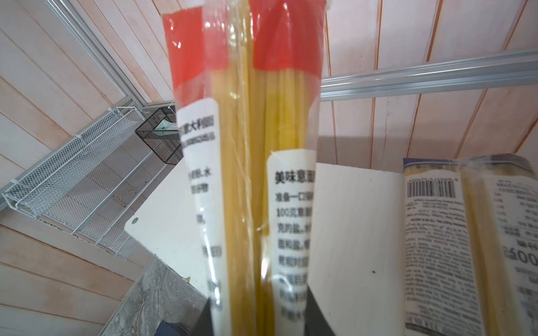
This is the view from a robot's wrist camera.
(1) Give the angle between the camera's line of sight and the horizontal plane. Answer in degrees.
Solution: 43 degrees
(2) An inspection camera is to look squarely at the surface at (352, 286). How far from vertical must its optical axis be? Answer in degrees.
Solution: 0 degrees
